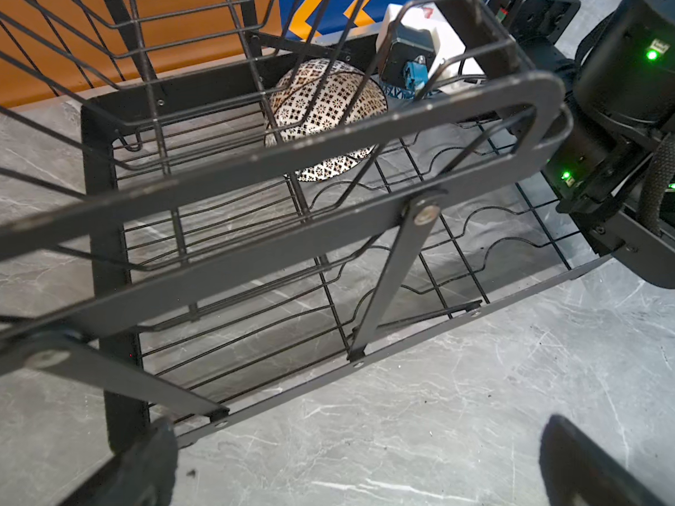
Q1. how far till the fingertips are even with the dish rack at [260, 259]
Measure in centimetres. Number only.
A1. 2

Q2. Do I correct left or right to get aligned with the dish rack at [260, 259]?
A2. left

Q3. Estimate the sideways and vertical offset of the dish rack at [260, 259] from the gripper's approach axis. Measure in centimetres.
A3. left: 2; up: 4

